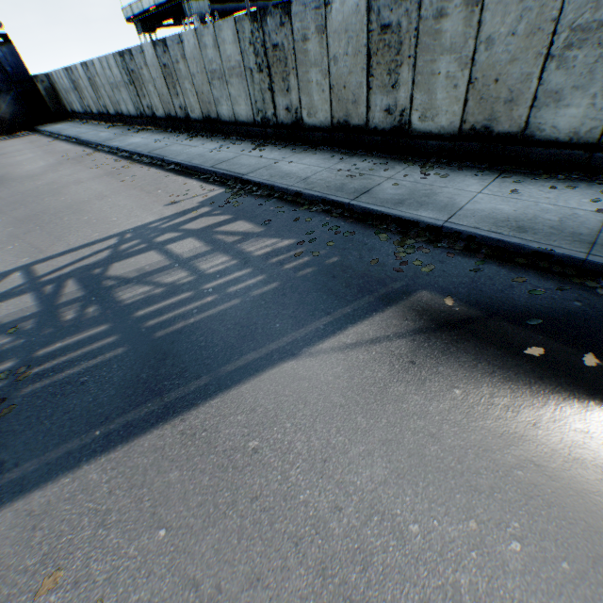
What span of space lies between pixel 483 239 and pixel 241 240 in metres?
4.16

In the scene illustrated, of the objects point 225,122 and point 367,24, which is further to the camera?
point 225,122

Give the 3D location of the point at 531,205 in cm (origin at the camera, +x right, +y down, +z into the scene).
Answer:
(387, -161, 507)

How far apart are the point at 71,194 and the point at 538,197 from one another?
12549mm

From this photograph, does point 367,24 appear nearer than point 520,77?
No

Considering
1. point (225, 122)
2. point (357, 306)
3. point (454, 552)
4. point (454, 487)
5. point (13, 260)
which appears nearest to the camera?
point (454, 552)

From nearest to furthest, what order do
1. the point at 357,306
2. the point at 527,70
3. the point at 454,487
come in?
1. the point at 454,487
2. the point at 357,306
3. the point at 527,70

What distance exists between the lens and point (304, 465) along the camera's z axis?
8.48 ft

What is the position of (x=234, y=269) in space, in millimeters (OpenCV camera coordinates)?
(-1138, -533, 5094)

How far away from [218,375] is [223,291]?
5.23 feet

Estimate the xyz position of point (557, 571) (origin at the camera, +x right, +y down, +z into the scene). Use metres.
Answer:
(1.63, 1.72, 1.92)

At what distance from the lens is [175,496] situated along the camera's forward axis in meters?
2.53

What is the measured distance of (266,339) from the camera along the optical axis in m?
3.77

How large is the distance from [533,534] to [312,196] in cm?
628

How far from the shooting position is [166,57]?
12711 millimetres

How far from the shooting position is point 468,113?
6406mm

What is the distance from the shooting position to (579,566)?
1.92 metres

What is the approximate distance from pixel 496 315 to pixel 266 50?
33.0ft

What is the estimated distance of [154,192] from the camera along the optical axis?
8.81 meters

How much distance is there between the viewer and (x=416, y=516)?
222 centimetres

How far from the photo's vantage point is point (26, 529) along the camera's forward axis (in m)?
2.49

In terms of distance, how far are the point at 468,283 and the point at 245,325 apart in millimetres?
3074

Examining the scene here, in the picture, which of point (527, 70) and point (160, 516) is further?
point (527, 70)
